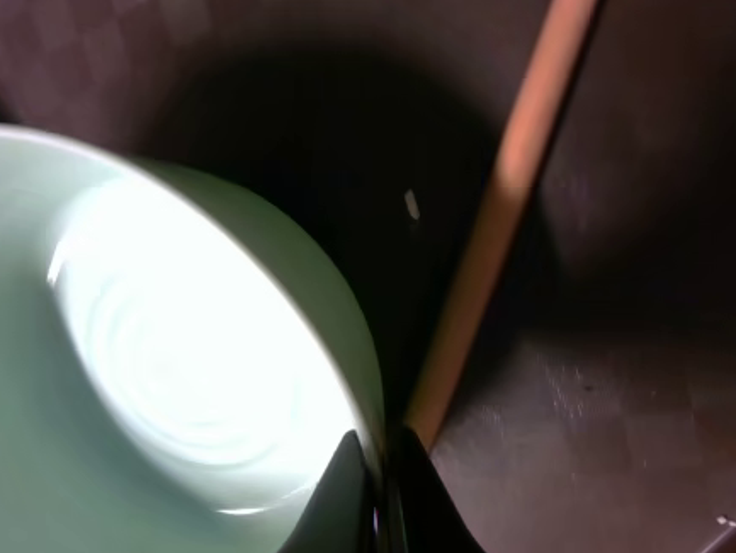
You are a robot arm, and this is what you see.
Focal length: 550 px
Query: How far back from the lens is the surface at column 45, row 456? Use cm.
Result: 14.2 cm
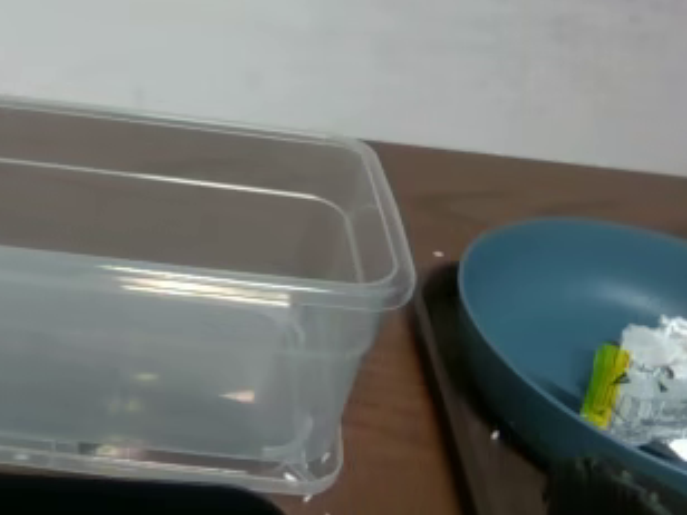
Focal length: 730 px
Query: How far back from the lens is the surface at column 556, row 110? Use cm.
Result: 64.4 cm
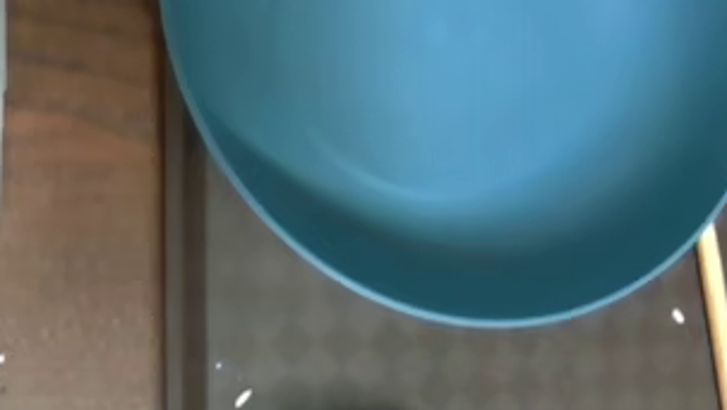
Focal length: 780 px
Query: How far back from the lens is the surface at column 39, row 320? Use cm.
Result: 23.6 cm
